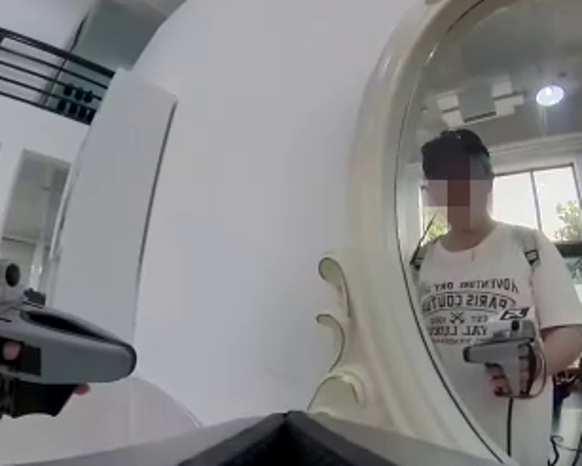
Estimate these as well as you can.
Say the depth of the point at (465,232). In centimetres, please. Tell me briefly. Estimated at 26.0 centimeters.
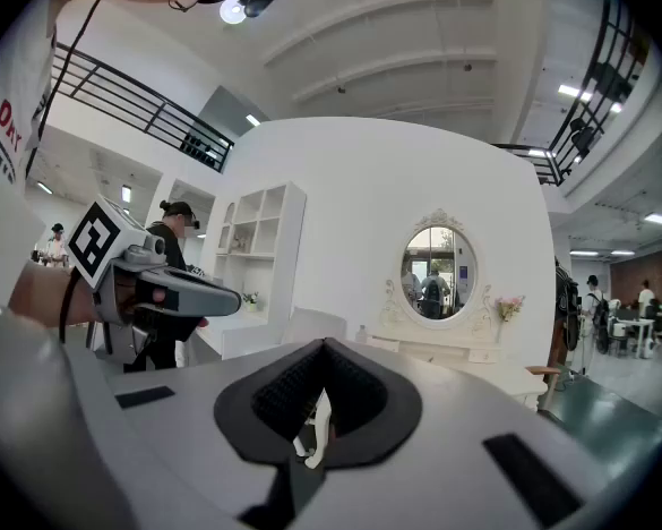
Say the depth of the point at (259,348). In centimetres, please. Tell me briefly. Estimated at 111.1 centimeters.
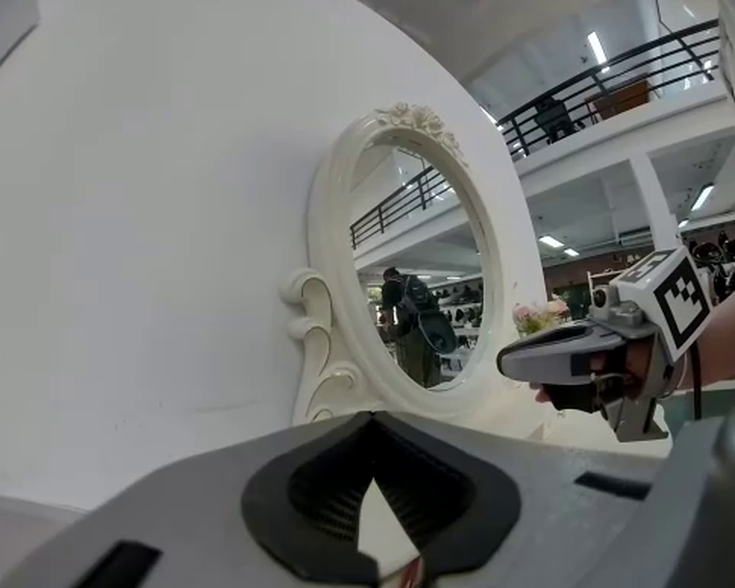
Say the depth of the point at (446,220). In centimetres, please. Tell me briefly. Estimated at 56.2 centimeters.
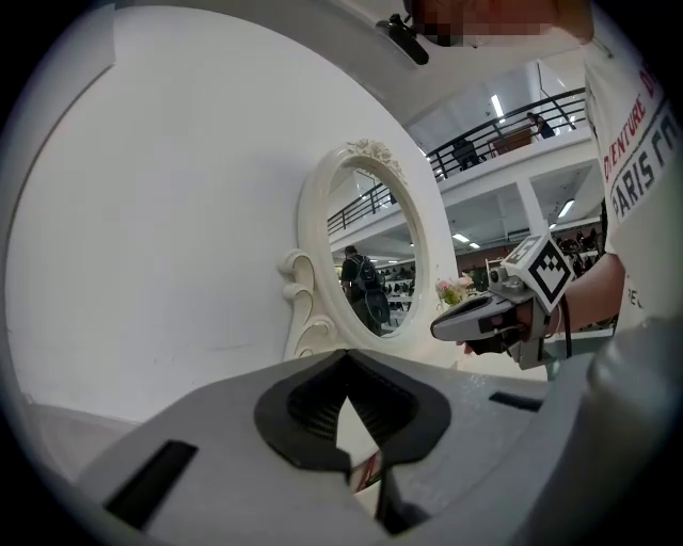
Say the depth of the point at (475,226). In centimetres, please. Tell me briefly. Estimated at 373.6 centimeters.
